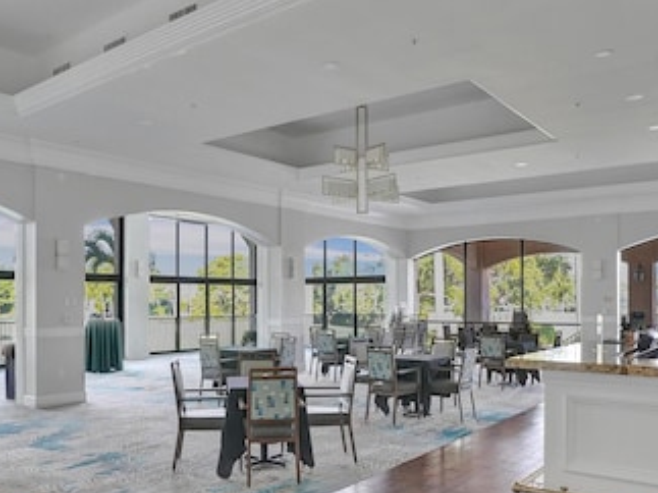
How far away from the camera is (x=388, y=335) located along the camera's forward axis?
11212 mm

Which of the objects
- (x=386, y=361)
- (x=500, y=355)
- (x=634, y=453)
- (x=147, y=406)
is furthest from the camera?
(x=500, y=355)

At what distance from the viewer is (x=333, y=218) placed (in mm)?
13679

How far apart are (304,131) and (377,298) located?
7249 millimetres

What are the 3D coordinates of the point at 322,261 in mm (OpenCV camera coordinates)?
(-178, 439, 17388)

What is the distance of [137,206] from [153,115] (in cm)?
286

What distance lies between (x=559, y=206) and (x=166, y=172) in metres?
8.16

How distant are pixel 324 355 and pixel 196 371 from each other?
2784 mm

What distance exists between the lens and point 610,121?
293 inches

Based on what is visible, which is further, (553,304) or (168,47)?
(553,304)

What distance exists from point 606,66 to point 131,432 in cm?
561

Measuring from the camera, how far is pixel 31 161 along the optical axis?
27.3ft

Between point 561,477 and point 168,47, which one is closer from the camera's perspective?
point 561,477

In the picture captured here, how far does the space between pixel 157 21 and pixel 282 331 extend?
7.39 meters

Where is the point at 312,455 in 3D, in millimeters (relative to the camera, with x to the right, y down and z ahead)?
(-135, 1702, 5228)

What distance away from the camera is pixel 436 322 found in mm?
16506

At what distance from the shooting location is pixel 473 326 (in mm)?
14510

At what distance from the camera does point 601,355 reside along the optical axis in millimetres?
4426

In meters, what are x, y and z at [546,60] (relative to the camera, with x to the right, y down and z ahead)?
(1.76, -1.50, 5.51)

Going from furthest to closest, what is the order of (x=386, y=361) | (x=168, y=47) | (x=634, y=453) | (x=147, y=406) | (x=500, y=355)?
1. (x=500, y=355)
2. (x=147, y=406)
3. (x=386, y=361)
4. (x=168, y=47)
5. (x=634, y=453)

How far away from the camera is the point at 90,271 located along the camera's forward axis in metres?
14.3

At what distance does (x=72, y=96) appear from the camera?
21.0ft

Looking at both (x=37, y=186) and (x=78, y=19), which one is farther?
(x=37, y=186)
